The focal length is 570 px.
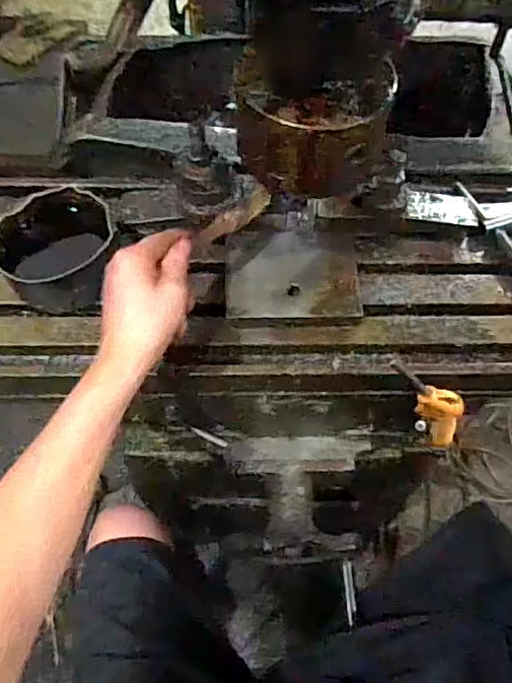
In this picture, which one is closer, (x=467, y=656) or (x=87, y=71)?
(x=467, y=656)

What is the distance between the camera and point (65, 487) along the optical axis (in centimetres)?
37.4

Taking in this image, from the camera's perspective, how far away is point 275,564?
0.643 meters

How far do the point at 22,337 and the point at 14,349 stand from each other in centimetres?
1.5

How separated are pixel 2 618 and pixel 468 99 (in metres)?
0.688

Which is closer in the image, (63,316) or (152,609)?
(63,316)

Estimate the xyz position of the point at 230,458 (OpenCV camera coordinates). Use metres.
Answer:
(-0.029, 0.134, 0.660)

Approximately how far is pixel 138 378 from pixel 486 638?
0.455m

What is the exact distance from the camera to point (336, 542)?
60.3cm

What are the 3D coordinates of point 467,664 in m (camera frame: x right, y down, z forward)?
(0.209, 0.317, 0.556)

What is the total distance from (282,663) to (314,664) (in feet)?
0.110

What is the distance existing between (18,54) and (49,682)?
1.347 meters

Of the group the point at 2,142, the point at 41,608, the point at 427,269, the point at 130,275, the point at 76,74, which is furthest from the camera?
the point at 2,142

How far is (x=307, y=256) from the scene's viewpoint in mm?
555

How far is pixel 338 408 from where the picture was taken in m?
0.647

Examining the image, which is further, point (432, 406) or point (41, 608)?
point (432, 406)

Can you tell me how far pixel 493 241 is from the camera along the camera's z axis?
0.584 meters

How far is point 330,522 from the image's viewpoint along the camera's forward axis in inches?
35.94

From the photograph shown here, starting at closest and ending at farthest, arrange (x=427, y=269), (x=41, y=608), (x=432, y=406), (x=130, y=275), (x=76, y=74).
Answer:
(x=41, y=608), (x=130, y=275), (x=432, y=406), (x=427, y=269), (x=76, y=74)

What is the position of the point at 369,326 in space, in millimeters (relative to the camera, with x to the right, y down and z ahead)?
(110, -15, 543)

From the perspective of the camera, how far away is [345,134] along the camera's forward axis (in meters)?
0.408

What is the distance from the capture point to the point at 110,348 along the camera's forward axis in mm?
411

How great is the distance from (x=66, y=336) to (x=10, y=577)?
24.8 centimetres
